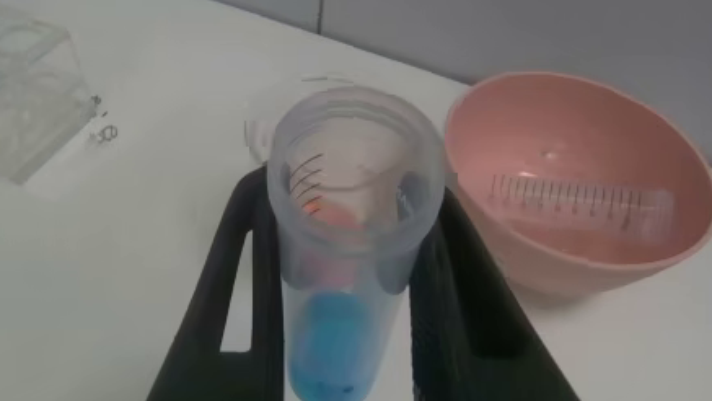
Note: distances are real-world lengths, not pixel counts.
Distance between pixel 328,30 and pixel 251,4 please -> approximately 7.8 centimetres
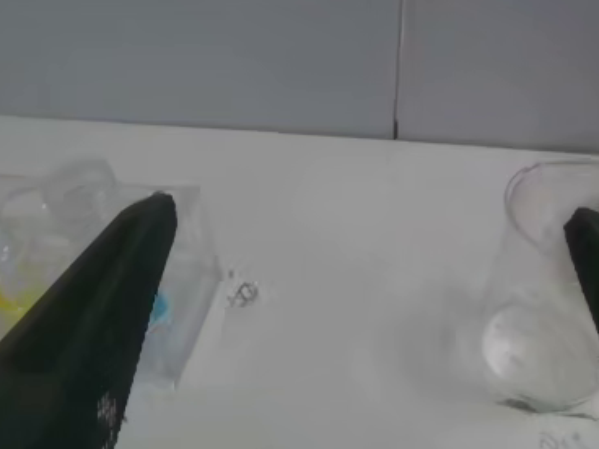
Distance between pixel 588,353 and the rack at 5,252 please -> approximately 32.1 centimetres
